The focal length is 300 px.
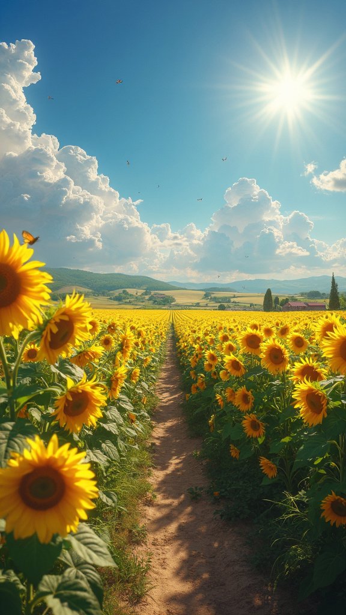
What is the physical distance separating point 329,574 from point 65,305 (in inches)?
133

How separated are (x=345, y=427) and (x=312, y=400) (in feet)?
1.54

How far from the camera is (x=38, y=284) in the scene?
7.16 feet

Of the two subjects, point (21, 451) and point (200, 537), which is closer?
point (21, 451)

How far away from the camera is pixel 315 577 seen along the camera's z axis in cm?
281

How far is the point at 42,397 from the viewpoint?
2533 millimetres

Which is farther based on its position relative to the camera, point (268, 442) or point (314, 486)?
point (268, 442)

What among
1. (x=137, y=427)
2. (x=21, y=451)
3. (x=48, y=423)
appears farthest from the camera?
(x=137, y=427)

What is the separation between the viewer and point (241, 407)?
5.67 m

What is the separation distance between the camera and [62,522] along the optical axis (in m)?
1.71

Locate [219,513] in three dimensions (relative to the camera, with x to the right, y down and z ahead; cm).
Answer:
(80, 355, 525)

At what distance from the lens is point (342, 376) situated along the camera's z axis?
3330 mm

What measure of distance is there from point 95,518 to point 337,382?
3.71m

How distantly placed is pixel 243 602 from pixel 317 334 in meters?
3.47

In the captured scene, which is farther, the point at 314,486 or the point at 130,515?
the point at 130,515

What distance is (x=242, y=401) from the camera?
5.75 meters

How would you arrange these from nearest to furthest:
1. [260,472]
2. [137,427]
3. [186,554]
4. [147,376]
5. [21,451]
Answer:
[21,451] < [186,554] < [260,472] < [137,427] < [147,376]

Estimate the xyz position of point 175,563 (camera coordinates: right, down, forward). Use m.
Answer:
(0.03, 3.66, 4.36)

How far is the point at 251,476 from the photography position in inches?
223

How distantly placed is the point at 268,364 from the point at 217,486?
2654 mm

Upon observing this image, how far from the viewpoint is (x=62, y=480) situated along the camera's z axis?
1.68 metres

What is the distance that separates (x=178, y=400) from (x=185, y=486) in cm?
589

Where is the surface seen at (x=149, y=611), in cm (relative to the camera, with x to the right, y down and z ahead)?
(-27, 353, 354)
